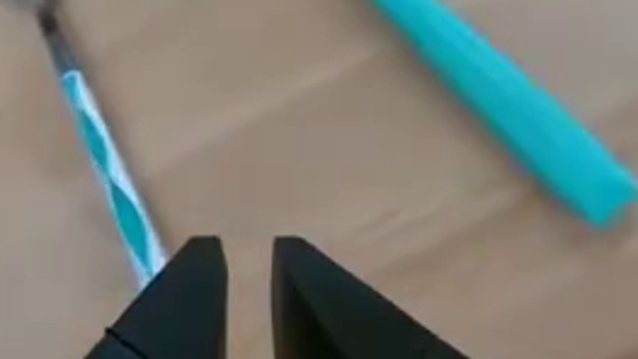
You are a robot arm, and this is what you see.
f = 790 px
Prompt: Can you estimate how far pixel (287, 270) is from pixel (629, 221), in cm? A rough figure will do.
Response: 19 centimeters

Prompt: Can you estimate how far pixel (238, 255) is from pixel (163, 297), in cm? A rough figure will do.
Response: 18 centimeters

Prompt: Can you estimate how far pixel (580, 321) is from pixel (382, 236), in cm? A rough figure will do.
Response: 7 centimeters

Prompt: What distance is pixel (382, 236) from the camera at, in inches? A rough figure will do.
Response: 10 inches

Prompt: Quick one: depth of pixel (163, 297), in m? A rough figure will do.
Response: 0.08 meters

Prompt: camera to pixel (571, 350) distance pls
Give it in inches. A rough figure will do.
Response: 11 inches

